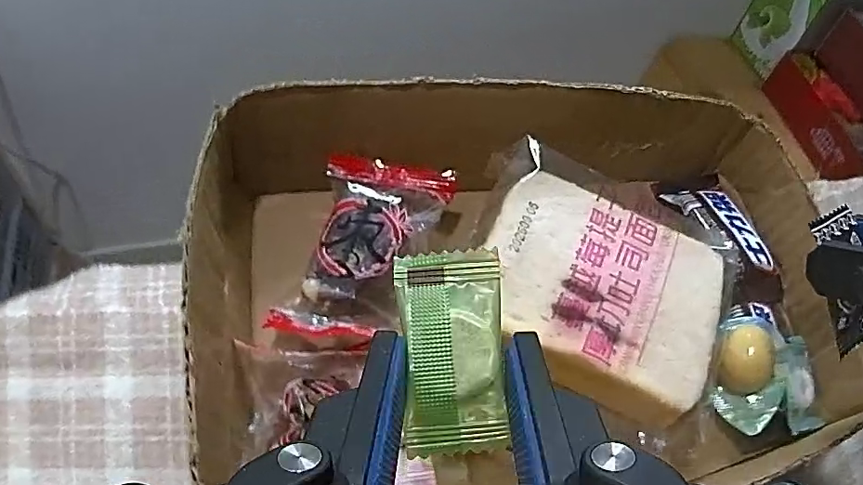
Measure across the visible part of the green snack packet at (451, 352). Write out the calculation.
True span ≈ 4.7 cm
Endpoints: (446, 251), (457, 454)
Apparent span = √((457 − 446)² + (454 − 251)²) = 203 px
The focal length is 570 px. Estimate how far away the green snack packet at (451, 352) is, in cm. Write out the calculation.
Distance from the camera = focal length × true span / apparent span = 570 × 4.7 / 203 = 13.2 cm
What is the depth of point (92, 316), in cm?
20.3
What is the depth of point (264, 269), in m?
0.230
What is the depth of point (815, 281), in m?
0.162
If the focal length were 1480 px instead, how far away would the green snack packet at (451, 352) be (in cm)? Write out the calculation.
Distance from the camera = focal length × true span / apparent span = 1480 × 4.7 / 203 = 34.3 cm
